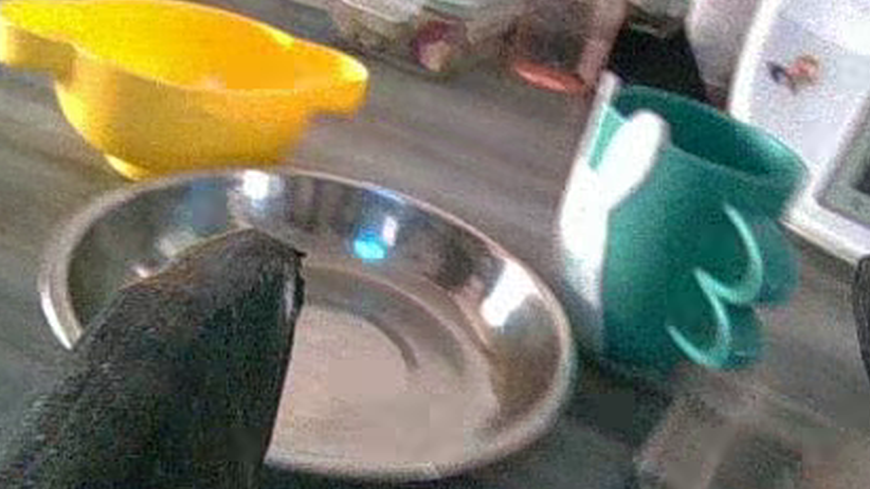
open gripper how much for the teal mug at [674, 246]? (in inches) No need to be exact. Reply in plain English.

Width-wise, the teal mug at [674, 246] comes in at 4 inches.

